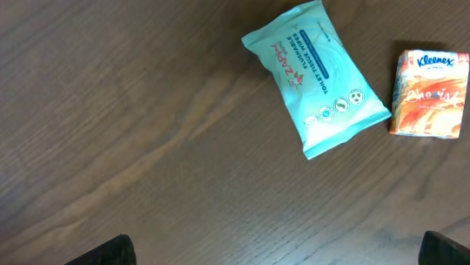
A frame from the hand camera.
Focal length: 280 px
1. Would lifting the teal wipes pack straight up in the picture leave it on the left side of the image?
No.
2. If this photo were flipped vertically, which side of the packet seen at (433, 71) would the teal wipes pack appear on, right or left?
Left.
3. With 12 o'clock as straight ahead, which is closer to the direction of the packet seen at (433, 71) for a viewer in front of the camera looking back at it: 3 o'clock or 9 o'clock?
9 o'clock.
